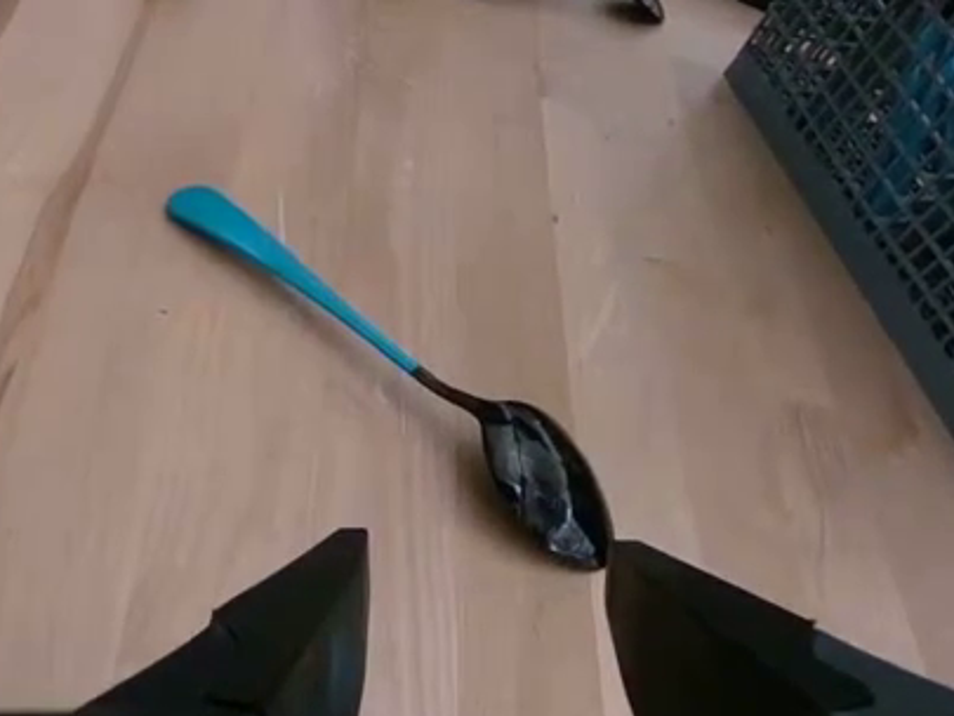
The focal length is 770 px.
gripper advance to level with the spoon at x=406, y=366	6.0in
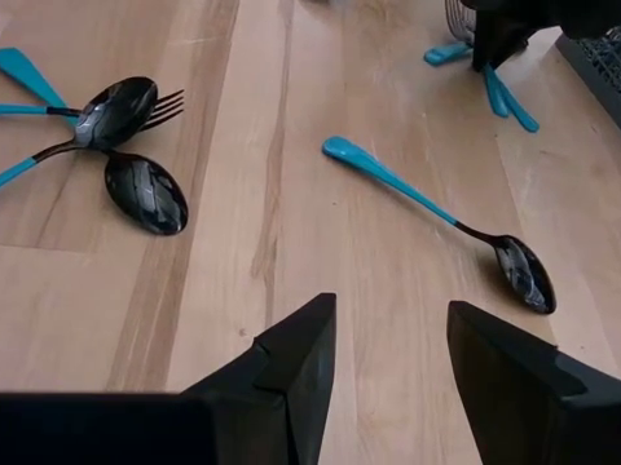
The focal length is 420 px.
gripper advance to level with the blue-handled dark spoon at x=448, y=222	7.1in
